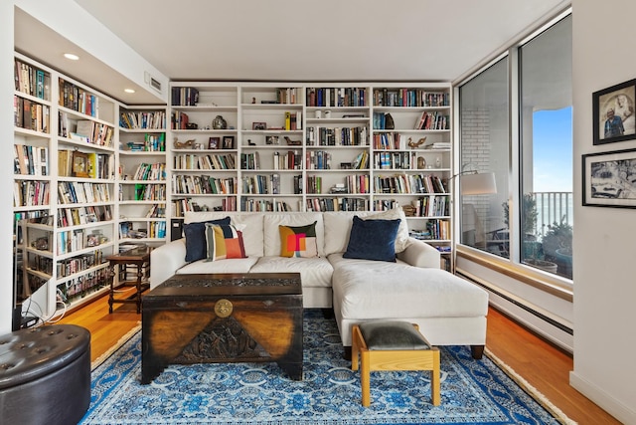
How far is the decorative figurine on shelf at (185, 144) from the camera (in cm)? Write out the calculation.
Opposite edges: (173, 143), (195, 145)
True size ~ 28.5 cm
Size in the image = sqrt((195 - 173)**2 + (145 - 143)**2) = 22 px
Focal length ~ 340 px
Depth = focal length * true size / size in the image = 340 * 28.5 / 22 = 440.5 cm
